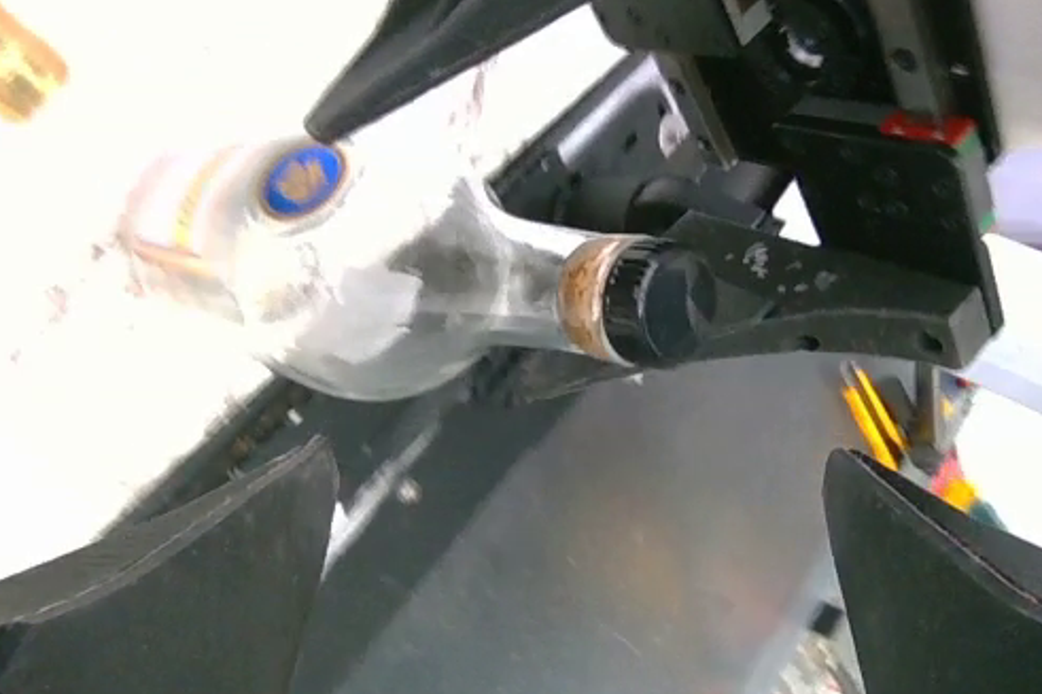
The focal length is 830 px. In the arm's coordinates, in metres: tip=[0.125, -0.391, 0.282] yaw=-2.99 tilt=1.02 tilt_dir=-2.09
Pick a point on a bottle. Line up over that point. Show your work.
Bottle: pixel (366, 283)
Going straight down, the gripper lands at: (133, 343)
Error right in the image ≈ 0.013 m
Error up in the image ≈ 0.029 m
Image right, in the arm's axes = (cos(yaw), sin(yaw)) = (cos(-2.99), sin(-2.99)) = (-0.989, -0.151)
Image up, in the arm's axes = (-sin(yaw), cos(yaw)) = (0.151, -0.989)
Move = error right × image right + error up × image up = 0.013 × (-0.989, -0.151) + 0.029 × (0.151, -0.989) = (-0.008, -0.031) m
New position = tip + move = (0.125, -0.391) + (-0.008, -0.031) = (0.117, -0.422) m
Length of the move = √((-0.008)² + (-0.031)²) = 0.032 m
Lined up before the move (within 0.02 m)? 0.032 ≥ 0.02, so no
